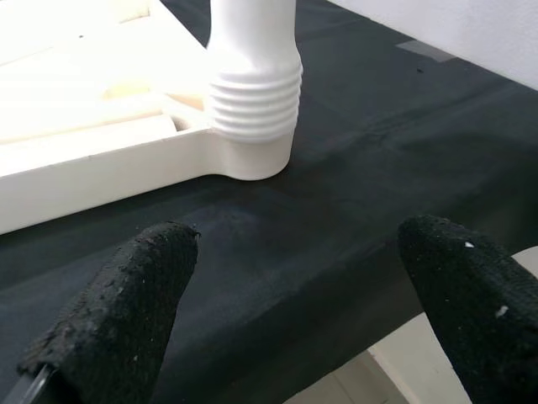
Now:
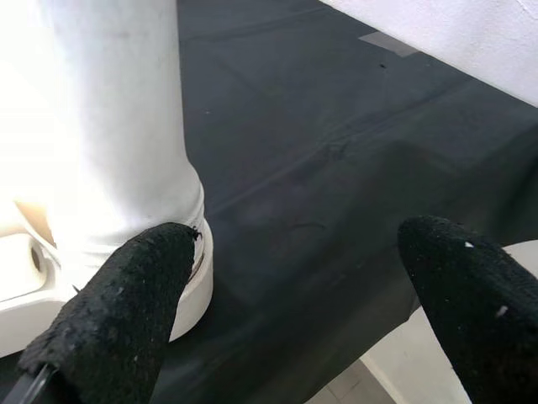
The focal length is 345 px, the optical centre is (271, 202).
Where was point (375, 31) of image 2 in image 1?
[412, 39]
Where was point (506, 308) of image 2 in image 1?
on the gripper
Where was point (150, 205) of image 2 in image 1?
moved
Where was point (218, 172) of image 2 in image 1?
hidden
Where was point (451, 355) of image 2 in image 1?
on the gripper
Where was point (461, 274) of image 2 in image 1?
on the gripper
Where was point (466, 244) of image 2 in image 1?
on the gripper
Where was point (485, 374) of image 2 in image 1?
on the gripper
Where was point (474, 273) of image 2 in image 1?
on the gripper
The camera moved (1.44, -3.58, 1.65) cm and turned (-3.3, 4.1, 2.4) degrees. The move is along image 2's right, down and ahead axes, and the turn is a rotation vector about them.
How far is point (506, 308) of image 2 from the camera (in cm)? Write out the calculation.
In image 1: it moves with the camera, so can't triangulate
Depth by eye: about 6.2 cm
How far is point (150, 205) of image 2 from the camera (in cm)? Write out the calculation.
In image 1: it moved, so can't triangulate
Depth by eye: about 10.7 cm
